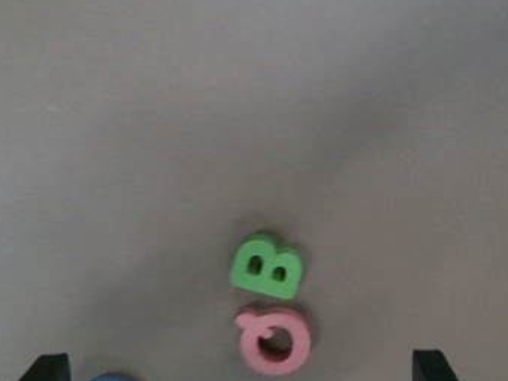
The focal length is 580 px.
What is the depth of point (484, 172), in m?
0.267
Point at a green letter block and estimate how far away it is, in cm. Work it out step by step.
Location: (265, 268)
Endpoints: (235, 257), (300, 274)
Size in pixels = sqrt((300 - 235)^2 + (274 - 257)^2) = 67 px
True size: about 3.1 cm
Distance = focal length * true size / size in pixels = 580 * 3.1 / 67 = 26.8 cm
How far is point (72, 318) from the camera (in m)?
0.277
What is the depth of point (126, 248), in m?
0.270
